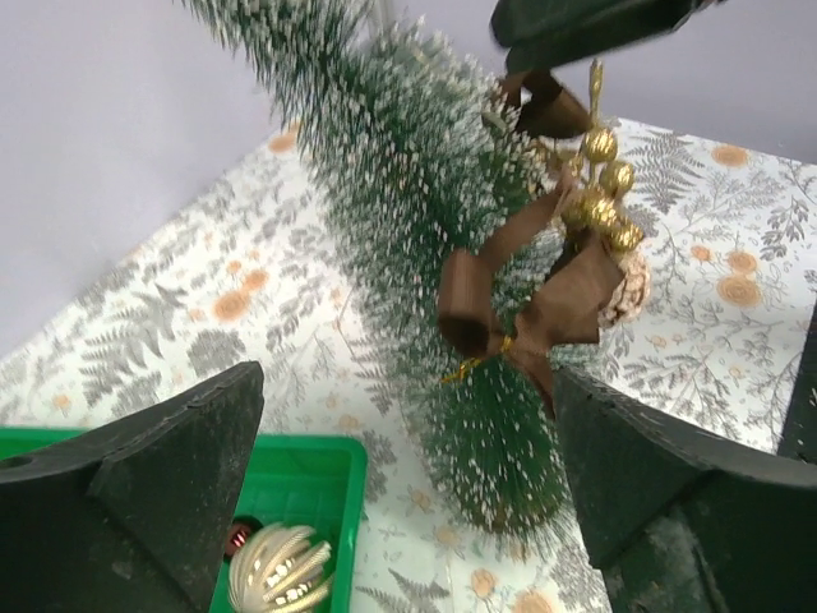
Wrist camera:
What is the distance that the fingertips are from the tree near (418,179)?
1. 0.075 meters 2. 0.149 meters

1.

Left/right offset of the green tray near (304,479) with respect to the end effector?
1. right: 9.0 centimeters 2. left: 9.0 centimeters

2.

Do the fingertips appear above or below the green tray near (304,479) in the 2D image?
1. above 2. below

1.

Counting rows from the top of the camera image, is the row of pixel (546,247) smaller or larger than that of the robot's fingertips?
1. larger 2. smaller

2.

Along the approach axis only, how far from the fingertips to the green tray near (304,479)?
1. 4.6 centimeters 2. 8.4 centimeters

2.

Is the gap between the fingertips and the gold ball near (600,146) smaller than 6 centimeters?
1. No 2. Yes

1.

